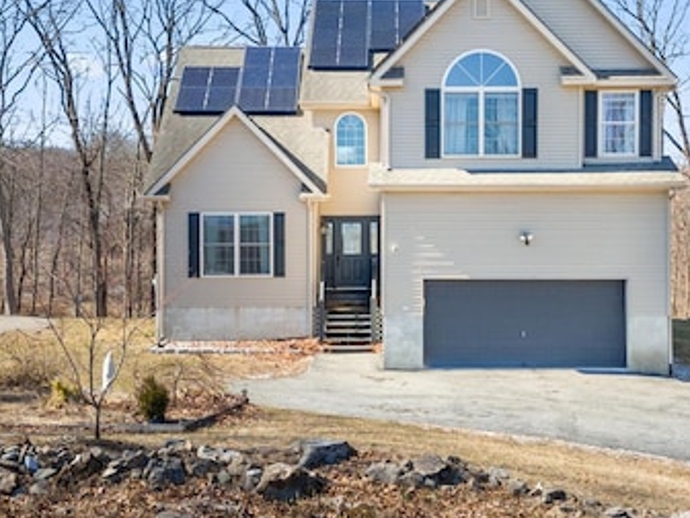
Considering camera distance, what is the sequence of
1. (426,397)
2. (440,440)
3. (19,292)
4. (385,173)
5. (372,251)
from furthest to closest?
1. (19,292)
2. (372,251)
3. (385,173)
4. (426,397)
5. (440,440)

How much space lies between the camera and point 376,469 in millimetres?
8342

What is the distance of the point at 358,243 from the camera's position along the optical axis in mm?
21508

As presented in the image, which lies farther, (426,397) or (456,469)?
(426,397)

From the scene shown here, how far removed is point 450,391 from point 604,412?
112 inches

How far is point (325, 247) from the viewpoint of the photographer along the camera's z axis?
70.5 ft

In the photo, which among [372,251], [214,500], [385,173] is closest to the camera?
[214,500]

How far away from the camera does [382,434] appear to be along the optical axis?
11.0 meters

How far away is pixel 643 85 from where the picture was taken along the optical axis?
17.2m

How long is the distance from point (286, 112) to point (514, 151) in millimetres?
7354

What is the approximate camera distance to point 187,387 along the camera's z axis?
44.3 ft

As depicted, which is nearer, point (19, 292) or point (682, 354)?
point (682, 354)

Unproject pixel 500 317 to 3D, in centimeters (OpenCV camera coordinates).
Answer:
(341, 128, 1750)

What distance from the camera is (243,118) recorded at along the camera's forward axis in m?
20.1

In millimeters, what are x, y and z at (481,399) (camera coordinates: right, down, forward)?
(2429, 2488, 14208)

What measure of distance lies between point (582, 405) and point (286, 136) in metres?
11.3

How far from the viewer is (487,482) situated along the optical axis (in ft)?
27.4

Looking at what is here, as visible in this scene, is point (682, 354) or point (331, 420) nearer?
point (331, 420)

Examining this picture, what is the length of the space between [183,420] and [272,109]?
1275 cm

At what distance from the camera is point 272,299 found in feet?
66.6

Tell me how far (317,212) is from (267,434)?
10811 mm

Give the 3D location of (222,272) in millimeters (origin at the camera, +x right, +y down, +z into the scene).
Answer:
(-3032, 324, 20303)

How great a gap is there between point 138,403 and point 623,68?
1265 cm
